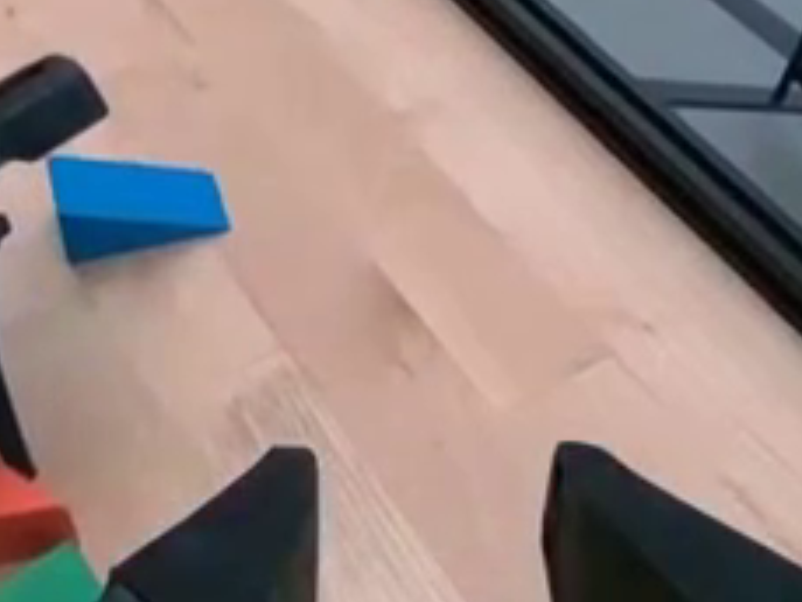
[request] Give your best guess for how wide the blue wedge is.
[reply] Roughly 0.034 metres
